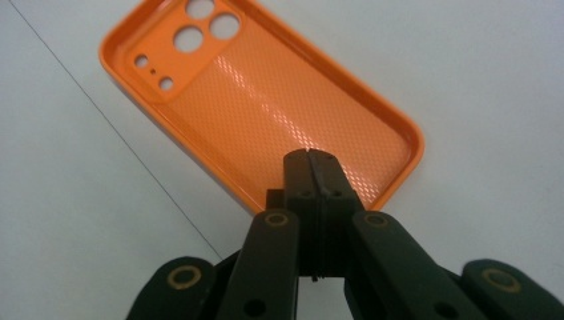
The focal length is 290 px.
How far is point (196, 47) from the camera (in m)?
0.155
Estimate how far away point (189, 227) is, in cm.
13.4
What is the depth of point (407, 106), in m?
0.138
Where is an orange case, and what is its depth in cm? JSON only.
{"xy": [261, 100], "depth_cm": 14.3}
